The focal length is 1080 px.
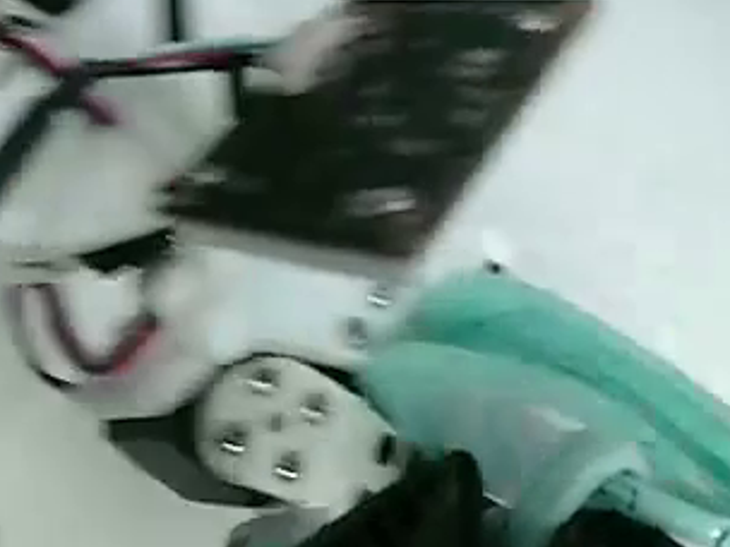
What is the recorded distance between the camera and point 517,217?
1.399 ft

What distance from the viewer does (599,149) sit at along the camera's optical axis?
45.5cm

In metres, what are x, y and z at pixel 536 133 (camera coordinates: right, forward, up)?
(0.071, 0.446, 0.058)

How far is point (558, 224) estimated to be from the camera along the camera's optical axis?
43.1cm

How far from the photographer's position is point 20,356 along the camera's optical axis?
1.136 feet

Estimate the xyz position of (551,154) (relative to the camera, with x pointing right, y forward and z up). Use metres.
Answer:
(0.076, 0.445, 0.050)

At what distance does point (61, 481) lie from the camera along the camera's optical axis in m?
0.335

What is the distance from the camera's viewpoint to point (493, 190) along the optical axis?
428mm

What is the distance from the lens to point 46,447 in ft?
1.107

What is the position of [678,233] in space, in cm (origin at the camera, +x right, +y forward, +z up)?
(13.3, 45.1, 1.8)

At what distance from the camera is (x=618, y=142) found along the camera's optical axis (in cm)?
46.0

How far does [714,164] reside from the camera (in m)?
0.474
